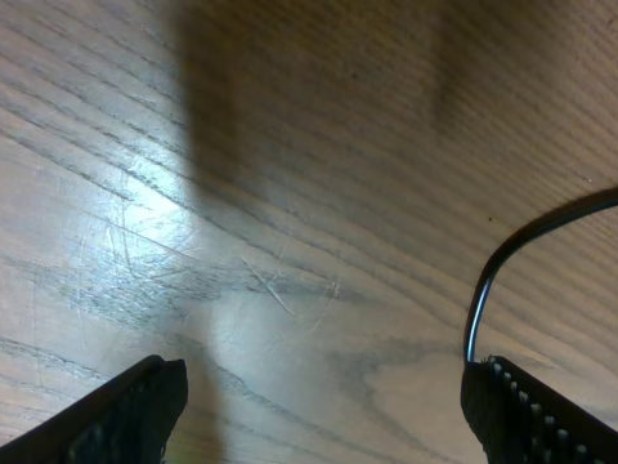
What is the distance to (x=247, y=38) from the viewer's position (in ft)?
0.403

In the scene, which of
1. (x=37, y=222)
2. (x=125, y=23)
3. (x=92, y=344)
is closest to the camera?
(x=125, y=23)

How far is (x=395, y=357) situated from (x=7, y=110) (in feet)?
0.541

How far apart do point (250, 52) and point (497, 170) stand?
95 mm

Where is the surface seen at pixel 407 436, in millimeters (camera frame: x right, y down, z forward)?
(49, 102, 205)

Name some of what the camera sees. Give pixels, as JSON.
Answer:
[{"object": "black cable", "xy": [477, 316]}]

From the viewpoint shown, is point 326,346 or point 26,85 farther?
point 326,346

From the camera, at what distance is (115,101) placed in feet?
0.413

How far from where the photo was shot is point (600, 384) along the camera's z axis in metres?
0.207

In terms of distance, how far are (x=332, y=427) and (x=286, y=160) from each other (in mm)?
129

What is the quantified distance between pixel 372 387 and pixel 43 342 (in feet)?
0.438

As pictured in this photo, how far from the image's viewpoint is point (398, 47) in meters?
0.129

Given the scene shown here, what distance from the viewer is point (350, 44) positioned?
0.416 feet

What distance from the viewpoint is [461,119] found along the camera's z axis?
0.140 meters

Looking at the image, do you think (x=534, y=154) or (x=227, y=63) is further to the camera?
(x=534, y=154)

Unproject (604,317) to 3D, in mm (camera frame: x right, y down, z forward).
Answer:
(138, 40, 188)

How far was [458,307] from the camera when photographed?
174 mm

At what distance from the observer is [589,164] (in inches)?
6.04
